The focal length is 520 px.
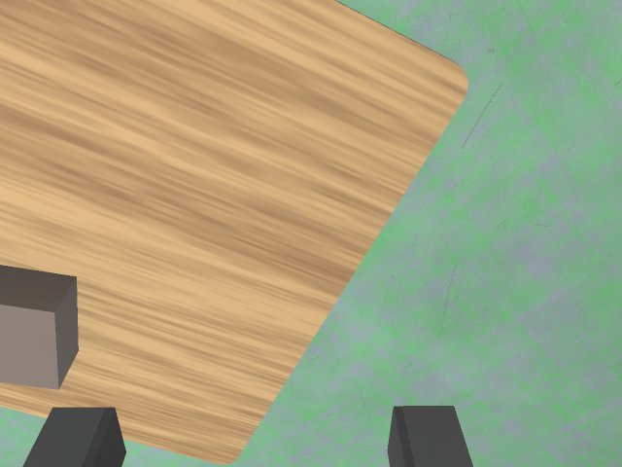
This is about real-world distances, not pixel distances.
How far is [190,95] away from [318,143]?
44 mm

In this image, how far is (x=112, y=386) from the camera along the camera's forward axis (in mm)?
237

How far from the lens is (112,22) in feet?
0.51

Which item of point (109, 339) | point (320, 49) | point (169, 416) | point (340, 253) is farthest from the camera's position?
point (169, 416)

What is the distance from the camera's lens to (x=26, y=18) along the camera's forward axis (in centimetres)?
15.5

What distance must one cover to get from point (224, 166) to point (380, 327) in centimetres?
9.6

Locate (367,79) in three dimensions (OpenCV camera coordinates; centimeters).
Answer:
(1.8, -4.9, 16.6)

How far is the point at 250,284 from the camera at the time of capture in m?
0.21

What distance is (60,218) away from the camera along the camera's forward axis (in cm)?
19.1

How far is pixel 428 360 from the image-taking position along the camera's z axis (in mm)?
233

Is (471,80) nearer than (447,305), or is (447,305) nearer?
(471,80)

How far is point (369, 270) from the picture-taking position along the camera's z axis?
0.21m

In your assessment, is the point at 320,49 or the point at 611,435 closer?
the point at 320,49

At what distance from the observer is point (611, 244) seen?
202mm

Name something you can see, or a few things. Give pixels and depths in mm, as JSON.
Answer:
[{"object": "block", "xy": [37, 327], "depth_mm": 189}]

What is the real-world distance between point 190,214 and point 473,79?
0.11 meters

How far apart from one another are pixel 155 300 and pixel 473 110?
140 mm

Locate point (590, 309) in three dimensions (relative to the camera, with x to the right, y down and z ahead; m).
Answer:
(0.117, 0.032, 0.219)
